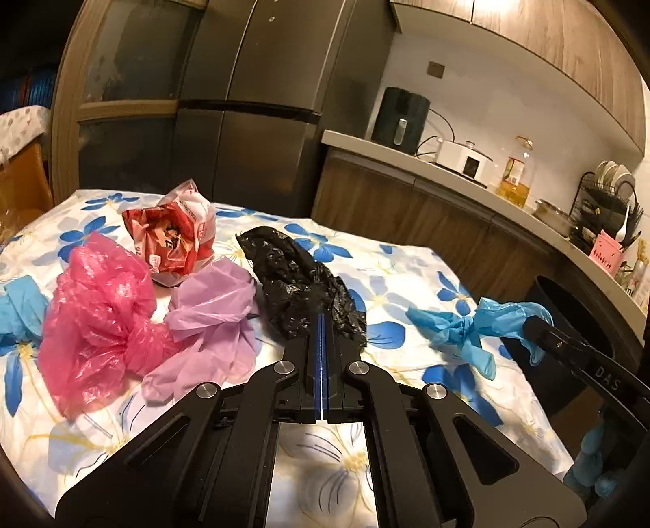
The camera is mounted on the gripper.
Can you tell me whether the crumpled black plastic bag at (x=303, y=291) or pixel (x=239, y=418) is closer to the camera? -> Pixel (x=239, y=418), by the look of it.
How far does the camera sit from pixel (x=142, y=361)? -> I'd estimate 10.4 cm.
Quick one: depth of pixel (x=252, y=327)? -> I'd say 18.2 cm.
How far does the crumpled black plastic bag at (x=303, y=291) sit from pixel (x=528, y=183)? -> roughly 123.7 cm
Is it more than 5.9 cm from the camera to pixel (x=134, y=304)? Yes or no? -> Yes.
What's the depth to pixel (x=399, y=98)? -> I'd estimate 89.4 cm.
